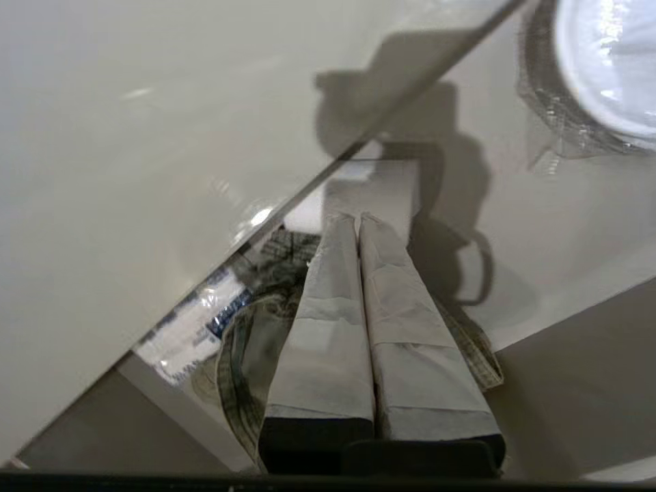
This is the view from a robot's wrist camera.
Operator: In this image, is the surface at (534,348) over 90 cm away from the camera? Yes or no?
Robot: no
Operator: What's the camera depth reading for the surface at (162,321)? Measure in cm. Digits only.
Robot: 32.7
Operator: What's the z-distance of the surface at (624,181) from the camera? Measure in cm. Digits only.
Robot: 33.5
